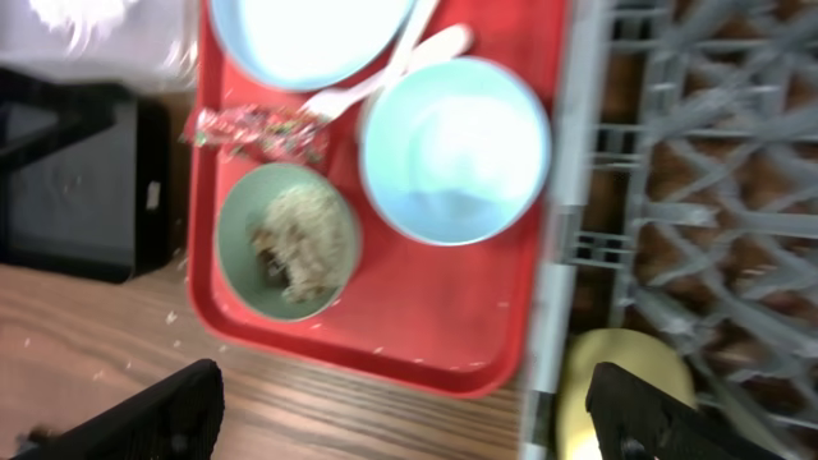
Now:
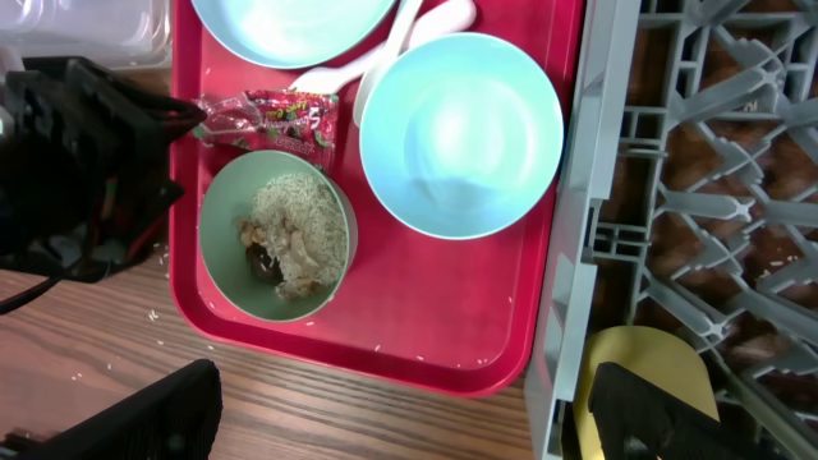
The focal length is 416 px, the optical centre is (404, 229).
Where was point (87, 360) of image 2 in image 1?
[108, 360]
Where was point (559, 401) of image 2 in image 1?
[541, 395]
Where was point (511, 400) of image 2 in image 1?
[505, 403]
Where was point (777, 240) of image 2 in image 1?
[754, 249]
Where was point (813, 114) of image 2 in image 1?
[784, 131]
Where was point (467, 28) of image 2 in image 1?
[464, 53]
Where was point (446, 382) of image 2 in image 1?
[442, 384]
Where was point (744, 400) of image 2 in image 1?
[725, 403]
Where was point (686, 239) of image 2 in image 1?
[668, 248]
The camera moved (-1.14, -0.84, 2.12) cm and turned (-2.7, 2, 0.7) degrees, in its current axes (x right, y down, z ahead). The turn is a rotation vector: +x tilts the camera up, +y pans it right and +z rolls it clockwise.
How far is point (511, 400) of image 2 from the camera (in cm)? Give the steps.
Same point in image 1: (505, 403)
Lens distortion: small
Corrected for the turn = (505, 403) rotated by (2.7, -2, -0.7) degrees = (490, 378)
Parallax in y = 378 - 400 = -22 px
Pixels from centre = 378 - 229 = 149 px
Depth = (focal length * move down - pixels from centre * move ahead) / parallax = (416 * (-0.84) - 149 * 2.12) / (-22) = (-349.44 - 315.88) / (-22) = -665.32 / (-22) = 30.2 cm
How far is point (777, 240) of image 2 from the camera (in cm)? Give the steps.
Same point in image 1: (754, 249)
Lens distortion: small
Corrected for the turn = (754, 249) rotated by (2.7, -2, -0.7) degrees = (730, 225)
Parallax in x = 730 - 777 = -47 px
Pixels from centre = 730 - 404 = 326 px
Depth = (focal length * move right - pixels from centre * move ahead) / parallax = (416 * (-1.14) - 326 * 2.12) / (-47) = (-474.24 - 691.12) / (-47) = -1165.36 / (-47) = 24.8 cm
